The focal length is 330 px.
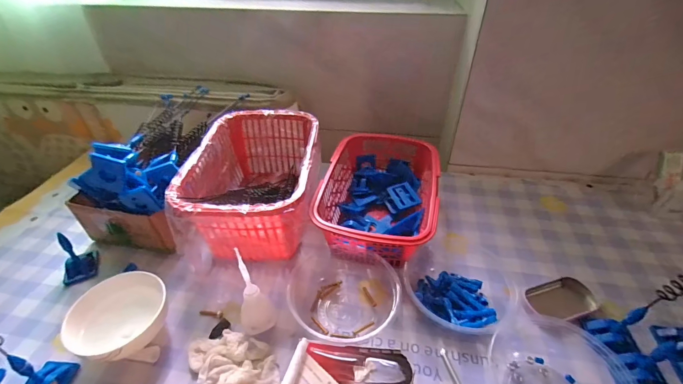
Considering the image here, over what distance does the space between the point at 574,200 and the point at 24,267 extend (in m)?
0.771

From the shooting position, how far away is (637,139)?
1.606 feet

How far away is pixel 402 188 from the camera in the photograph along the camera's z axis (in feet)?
1.609

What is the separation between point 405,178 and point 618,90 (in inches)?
13.31

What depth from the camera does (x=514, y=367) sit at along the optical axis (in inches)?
12.48

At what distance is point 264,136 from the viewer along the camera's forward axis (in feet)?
1.720

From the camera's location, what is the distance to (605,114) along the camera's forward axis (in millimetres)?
497

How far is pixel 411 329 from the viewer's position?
350 millimetres

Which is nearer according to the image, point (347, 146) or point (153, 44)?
point (347, 146)

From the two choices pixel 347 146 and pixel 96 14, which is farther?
pixel 96 14

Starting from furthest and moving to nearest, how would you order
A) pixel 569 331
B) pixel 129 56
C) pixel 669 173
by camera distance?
pixel 129 56
pixel 669 173
pixel 569 331

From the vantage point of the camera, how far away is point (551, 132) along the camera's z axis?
1.715ft

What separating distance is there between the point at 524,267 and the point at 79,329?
19.30 inches

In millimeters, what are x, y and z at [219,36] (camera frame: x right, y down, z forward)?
(-287, -366, 772)

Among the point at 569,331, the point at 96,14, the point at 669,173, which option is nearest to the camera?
the point at 569,331

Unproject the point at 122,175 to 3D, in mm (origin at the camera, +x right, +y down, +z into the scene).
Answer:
(-249, -18, 371)

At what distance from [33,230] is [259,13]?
0.618 metres

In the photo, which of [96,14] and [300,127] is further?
[96,14]

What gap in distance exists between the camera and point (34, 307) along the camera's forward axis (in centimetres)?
37.6

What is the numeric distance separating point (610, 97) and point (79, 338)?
73.0 cm

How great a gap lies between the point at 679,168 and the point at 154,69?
3.156ft

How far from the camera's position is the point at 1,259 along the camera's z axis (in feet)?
1.396

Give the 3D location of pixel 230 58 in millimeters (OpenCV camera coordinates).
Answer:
(-272, -327, 803)
